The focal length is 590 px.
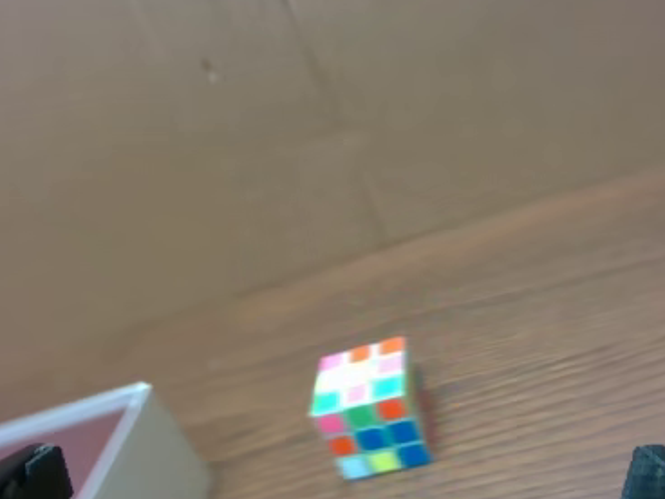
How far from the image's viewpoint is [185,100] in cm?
59.9

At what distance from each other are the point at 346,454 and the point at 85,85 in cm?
46.8

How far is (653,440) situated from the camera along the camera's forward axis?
296 millimetres

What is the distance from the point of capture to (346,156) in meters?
0.60

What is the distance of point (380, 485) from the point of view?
34.3 cm

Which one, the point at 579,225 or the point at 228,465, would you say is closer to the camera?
the point at 228,465

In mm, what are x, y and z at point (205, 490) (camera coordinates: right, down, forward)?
(-86, 164, 394)

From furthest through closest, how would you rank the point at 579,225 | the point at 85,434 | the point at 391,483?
1. the point at 579,225
2. the point at 85,434
3. the point at 391,483

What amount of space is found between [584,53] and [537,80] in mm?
45

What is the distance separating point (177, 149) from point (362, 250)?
22.5 cm

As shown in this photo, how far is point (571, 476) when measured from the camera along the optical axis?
29.7cm

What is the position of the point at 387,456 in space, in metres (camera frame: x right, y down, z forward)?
(0.033, 0.123, 0.344)

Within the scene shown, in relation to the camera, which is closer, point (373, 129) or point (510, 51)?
point (510, 51)

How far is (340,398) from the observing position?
1.112 feet

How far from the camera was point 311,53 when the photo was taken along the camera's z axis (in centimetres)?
56.0

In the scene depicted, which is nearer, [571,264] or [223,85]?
[571,264]

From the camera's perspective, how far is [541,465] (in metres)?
0.31

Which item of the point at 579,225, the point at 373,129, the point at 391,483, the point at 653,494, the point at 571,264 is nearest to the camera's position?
the point at 653,494

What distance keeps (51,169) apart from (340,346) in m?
0.40

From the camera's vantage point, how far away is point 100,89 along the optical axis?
60.5 cm

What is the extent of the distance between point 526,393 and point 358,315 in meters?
0.20

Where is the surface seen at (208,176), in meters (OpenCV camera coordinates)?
(-0.133, -0.078, 0.633)

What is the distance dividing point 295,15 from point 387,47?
90 millimetres
